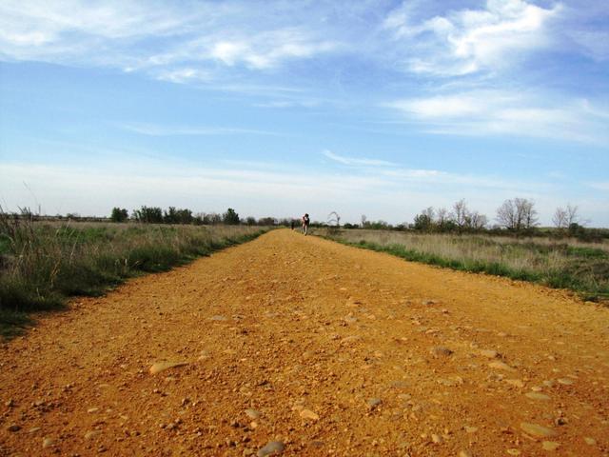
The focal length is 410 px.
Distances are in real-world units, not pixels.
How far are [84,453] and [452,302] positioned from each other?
5.65 metres

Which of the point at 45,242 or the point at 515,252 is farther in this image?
the point at 515,252

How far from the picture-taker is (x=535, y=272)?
970 cm

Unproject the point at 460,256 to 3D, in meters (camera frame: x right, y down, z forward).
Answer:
(4.91, 0.89, 13.04)

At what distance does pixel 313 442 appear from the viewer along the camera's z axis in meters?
2.48

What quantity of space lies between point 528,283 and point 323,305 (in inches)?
221

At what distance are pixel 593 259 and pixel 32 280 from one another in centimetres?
1320

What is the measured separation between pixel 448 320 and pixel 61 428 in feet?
14.4

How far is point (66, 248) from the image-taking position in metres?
8.37

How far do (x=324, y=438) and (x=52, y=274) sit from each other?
19.7ft

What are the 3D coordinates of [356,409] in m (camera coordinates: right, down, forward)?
(0.36, 1.26, 2.88)

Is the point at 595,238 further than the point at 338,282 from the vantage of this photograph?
Yes

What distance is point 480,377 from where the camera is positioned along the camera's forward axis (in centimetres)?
344

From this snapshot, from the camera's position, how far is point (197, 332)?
4781 millimetres

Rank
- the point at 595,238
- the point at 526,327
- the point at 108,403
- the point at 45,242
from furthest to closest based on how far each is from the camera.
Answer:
the point at 595,238, the point at 45,242, the point at 526,327, the point at 108,403

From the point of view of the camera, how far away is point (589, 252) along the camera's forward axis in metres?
21.9

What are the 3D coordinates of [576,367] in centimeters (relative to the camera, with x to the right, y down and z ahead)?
(245, 126, 373)

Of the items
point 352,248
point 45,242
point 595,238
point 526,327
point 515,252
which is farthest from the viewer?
point 595,238

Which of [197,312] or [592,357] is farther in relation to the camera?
[197,312]

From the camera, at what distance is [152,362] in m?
3.80

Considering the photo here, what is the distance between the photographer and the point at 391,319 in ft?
17.7

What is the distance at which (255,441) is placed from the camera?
2.48 metres

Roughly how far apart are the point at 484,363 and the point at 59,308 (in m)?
5.57
